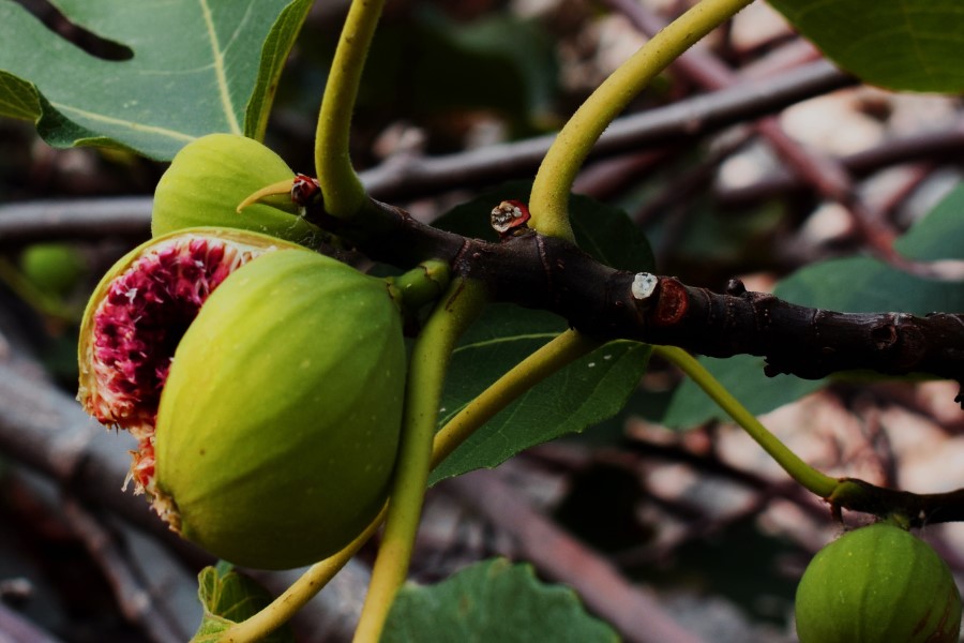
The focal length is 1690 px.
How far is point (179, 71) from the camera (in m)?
0.33
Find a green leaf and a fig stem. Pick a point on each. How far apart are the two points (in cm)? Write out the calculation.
Green leaf: at (529, 333), depth ≈ 29.8 cm
Fig stem: at (751, 423), depth ≈ 27.9 cm
Difference across the image ≈ 3.9 cm
Depth difference = 29.8 - 27.9 = 1.9 cm
Straight-line distance = √(difference across the image² + depth difference²) = √(3.9² + 1.9²) = 4.3 cm
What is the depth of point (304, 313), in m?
0.22
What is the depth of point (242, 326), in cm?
21.5
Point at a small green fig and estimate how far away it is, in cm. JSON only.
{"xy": [251, 391], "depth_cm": 21.2}
